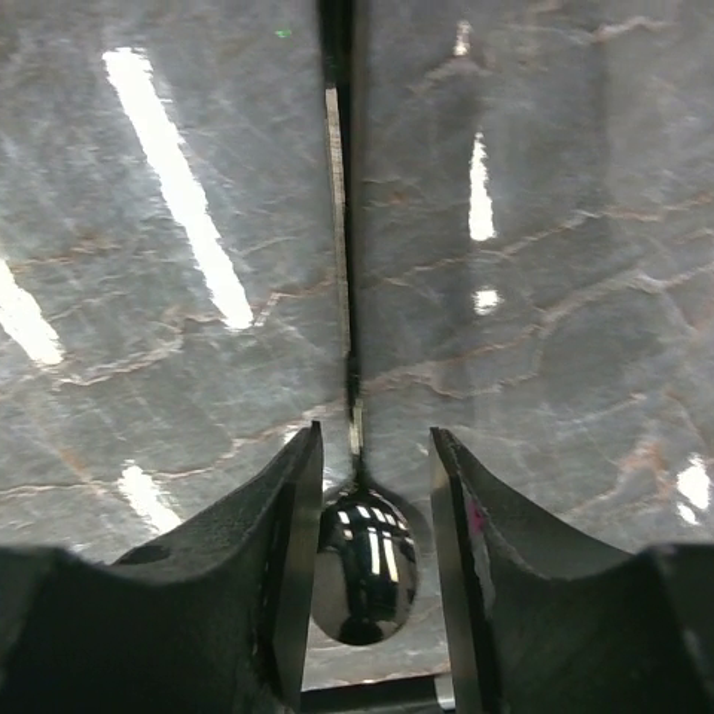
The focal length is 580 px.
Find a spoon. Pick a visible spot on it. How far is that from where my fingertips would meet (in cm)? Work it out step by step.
Where the fingertips would meet: pixel (375, 440), depth ≈ 14.9 cm
Spoon: pixel (366, 571), depth ≈ 17.2 cm
Forward = object depth - fingertip depth = 17.2 - 14.9 = 2.3 cm
Right of the fingertips ≈ -0.3 cm
Down from the fingertips ≈ 4.2 cm
Straight-line distance = √(forward² + right² + down²) = √(2.3² + (-0.3)² + 4.2²) = 4.8 cm
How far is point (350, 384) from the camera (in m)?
0.16
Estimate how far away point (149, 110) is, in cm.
11.7
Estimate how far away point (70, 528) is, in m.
0.19
